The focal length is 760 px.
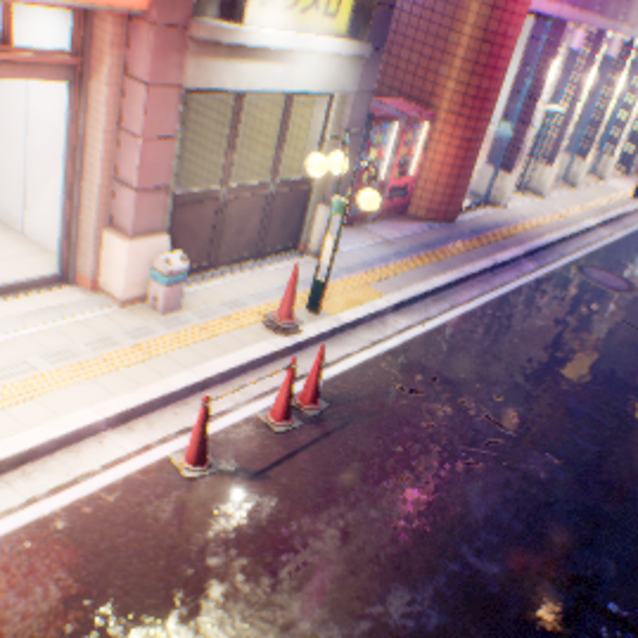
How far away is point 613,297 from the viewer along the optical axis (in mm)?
15837

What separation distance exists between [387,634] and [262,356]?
13.9ft

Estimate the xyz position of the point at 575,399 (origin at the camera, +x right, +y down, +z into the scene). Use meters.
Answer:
(3.91, 1.26, 11.08)

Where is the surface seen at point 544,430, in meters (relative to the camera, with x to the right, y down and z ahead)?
(3.11, 1.56, 10.02)

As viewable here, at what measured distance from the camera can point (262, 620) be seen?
238 inches

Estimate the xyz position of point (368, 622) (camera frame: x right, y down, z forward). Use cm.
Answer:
(44, 266, 626)

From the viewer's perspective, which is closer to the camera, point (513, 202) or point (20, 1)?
point (20, 1)

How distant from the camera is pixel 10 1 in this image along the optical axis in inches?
317

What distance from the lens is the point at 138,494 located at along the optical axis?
7130 mm

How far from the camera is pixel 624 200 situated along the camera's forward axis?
2404cm

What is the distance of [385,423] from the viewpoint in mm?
9234

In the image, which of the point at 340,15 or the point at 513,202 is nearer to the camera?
the point at 340,15

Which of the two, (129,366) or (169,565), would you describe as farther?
(129,366)

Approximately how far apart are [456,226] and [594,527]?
9.45 meters

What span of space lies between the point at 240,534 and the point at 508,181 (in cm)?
1386

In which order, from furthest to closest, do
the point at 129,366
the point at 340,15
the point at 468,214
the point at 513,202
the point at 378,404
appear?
the point at 513,202 > the point at 468,214 > the point at 340,15 > the point at 378,404 > the point at 129,366

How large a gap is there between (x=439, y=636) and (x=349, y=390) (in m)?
3.99

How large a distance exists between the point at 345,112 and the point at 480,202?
24.4ft

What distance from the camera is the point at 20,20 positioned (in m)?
10.0

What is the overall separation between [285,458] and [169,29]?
4672 millimetres

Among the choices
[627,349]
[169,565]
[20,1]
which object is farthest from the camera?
[627,349]

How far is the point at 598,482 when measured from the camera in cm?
914

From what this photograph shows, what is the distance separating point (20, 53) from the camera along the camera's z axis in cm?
833
